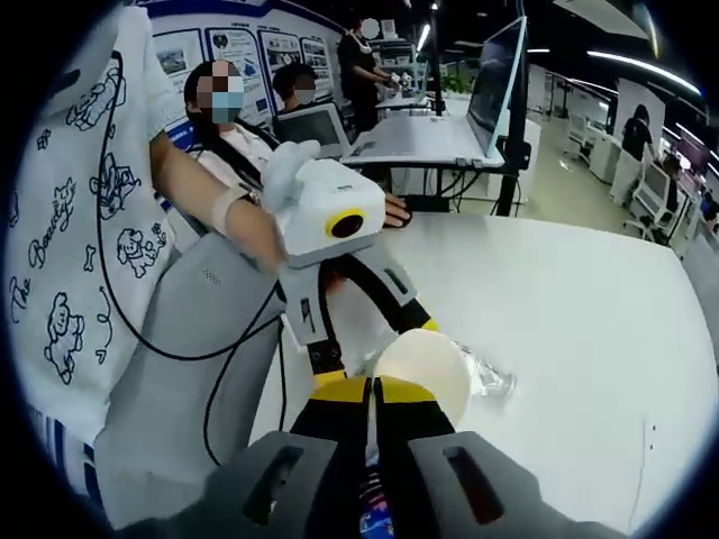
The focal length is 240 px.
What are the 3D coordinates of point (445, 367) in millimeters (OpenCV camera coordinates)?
(47, 60, 137)

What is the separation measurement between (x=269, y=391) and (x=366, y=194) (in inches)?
10.10

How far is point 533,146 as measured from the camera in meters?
1.27

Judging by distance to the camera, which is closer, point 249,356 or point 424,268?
point 249,356

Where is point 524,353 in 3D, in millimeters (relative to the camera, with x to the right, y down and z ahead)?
(193, 100, 242)

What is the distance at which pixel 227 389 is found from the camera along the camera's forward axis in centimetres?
23.3

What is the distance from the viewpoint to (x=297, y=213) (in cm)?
13.3

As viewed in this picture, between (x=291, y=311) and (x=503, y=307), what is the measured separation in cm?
27.7

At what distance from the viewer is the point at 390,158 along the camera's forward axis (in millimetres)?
334

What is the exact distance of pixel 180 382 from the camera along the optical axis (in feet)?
0.60

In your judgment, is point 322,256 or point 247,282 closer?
point 322,256

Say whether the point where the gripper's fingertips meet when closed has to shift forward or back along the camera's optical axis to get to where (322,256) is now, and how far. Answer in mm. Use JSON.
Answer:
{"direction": "forward", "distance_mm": 41}

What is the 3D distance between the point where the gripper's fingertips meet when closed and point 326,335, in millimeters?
52

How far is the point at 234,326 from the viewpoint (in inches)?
10.32

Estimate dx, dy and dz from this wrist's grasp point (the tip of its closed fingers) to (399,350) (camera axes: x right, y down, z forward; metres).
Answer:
(0.006, -0.009, 0.009)

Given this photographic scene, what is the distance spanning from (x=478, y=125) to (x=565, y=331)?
389mm

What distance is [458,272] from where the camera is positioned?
13.60 inches

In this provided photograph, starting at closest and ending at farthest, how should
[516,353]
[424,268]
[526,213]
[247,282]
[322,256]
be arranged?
[322,256] < [516,353] < [247,282] < [424,268] < [526,213]

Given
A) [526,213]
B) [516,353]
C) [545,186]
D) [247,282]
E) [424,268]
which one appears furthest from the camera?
[545,186]

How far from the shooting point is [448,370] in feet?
0.45

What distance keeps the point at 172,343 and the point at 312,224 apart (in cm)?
22.0

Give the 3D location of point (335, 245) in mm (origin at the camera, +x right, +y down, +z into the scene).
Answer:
(-25, -20, 164)

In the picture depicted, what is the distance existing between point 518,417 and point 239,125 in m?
0.98

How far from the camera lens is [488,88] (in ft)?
0.93

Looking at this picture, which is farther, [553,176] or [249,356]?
[553,176]

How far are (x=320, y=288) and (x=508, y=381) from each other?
0.650 ft

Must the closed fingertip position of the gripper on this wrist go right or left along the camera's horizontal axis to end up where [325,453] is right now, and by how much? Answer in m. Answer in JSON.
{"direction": "left", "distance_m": 0.024}
